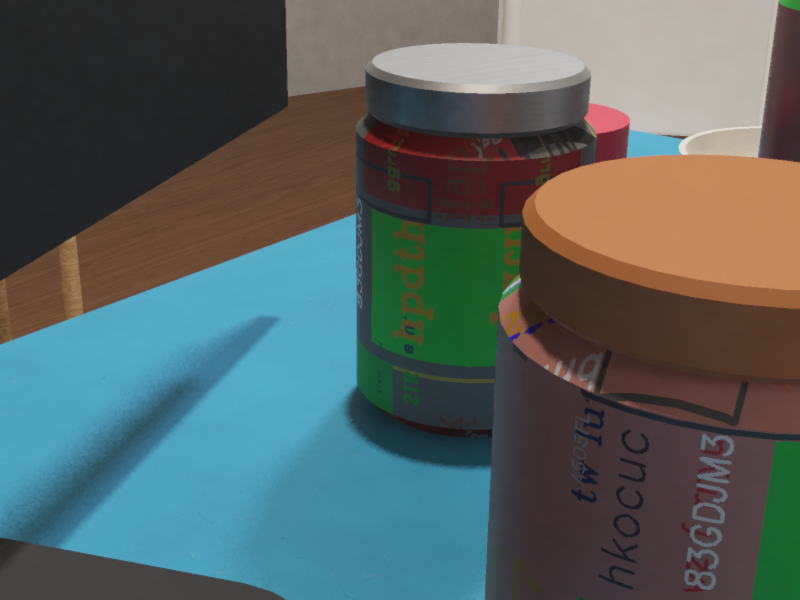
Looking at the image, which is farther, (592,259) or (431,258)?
(431,258)

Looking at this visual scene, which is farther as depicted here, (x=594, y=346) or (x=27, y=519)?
(x=27, y=519)

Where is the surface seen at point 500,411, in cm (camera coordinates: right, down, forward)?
(1.8, 2.0, 20.9)

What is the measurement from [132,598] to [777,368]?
16.4 cm

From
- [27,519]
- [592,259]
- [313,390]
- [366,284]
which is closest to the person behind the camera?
[592,259]

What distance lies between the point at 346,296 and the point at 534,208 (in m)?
0.270

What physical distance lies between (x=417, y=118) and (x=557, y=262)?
0.148m

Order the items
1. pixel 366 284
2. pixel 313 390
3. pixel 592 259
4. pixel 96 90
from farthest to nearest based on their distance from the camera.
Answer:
pixel 313 390
pixel 366 284
pixel 96 90
pixel 592 259

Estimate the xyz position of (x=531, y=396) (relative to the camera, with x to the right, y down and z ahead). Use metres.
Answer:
(0.022, 0.016, 0.194)

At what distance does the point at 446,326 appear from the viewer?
1.124ft

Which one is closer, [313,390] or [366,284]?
[366,284]

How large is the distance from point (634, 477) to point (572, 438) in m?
0.012

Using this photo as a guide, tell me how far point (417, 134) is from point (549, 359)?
153 mm

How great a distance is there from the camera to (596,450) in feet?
0.603

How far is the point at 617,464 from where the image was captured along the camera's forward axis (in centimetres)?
18.2

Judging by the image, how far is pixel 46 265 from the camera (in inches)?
106.26

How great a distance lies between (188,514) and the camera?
320 mm

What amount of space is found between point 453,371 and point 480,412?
16mm

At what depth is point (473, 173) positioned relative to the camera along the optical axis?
1.063 ft

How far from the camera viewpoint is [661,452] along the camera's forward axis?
177mm

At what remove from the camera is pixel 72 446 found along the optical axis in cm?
35.4

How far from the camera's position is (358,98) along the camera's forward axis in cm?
432.5

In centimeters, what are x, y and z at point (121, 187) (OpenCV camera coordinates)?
(-7.3, -3.0, 31.1)
